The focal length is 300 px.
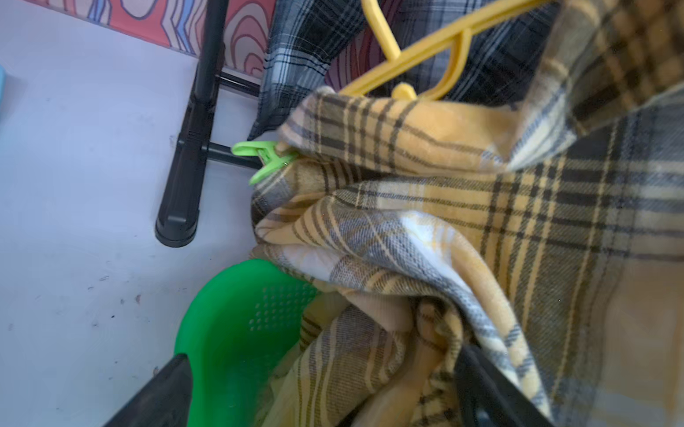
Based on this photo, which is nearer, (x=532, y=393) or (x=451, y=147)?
(x=532, y=393)

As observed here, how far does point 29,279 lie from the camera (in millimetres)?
219

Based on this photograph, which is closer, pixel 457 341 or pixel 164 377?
pixel 164 377

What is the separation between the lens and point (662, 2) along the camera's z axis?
92mm

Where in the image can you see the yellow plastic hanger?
(432,49)

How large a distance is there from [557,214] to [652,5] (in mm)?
66

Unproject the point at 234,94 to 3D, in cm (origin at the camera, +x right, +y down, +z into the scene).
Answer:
(-18.4, -18.9, 47.9)

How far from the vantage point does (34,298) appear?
0.706 feet

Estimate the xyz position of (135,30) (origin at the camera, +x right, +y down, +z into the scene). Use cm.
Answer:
(-35.2, -29.3, 46.0)

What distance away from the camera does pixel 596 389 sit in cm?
11.7

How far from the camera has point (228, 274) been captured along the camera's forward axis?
21.1 centimetres

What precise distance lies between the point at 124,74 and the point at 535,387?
52.4 cm

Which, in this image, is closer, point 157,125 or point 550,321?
point 550,321

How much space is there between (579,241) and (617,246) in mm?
10

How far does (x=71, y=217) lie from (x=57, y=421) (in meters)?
0.16

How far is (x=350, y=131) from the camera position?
0.14 m

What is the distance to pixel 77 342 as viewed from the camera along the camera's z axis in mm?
216

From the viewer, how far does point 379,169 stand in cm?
14.3
